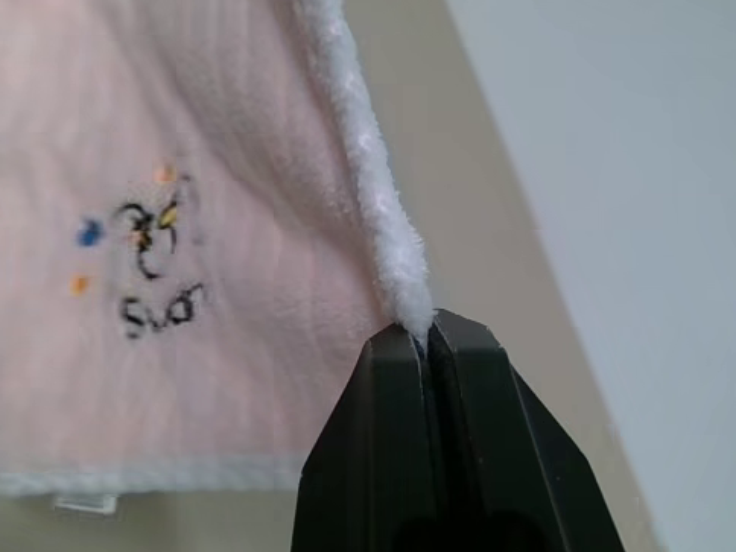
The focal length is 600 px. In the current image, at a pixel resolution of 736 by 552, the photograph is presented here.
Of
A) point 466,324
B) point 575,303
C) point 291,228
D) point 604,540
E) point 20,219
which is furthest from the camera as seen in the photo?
point 575,303

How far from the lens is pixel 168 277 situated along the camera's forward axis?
0.619 feet

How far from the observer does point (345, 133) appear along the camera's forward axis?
0.099m

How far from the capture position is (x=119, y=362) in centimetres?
19.2

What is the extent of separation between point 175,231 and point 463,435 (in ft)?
0.476

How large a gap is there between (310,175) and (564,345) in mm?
534

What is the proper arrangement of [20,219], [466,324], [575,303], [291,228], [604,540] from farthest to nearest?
[575,303]
[20,219]
[291,228]
[466,324]
[604,540]

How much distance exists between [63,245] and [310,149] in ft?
0.435

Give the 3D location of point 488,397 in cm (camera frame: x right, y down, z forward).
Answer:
(1.4, 1.4, 7.1)

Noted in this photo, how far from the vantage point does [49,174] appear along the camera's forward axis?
211mm

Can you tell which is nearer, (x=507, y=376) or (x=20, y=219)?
(x=507, y=376)

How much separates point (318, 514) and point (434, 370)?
0.028 meters

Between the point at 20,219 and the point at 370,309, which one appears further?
the point at 20,219

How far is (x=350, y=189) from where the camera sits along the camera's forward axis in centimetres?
9.9

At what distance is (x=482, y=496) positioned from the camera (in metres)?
0.060

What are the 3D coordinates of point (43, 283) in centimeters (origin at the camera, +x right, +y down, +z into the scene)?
(-11.0, 0.3, 20.4)

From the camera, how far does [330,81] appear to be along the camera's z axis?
101mm

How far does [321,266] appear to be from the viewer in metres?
0.117

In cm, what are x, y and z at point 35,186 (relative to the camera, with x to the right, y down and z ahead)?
(-11.6, -3.1, 21.0)

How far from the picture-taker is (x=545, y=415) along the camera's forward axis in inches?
2.84

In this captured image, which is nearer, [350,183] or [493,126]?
[350,183]

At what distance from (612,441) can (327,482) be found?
595 millimetres
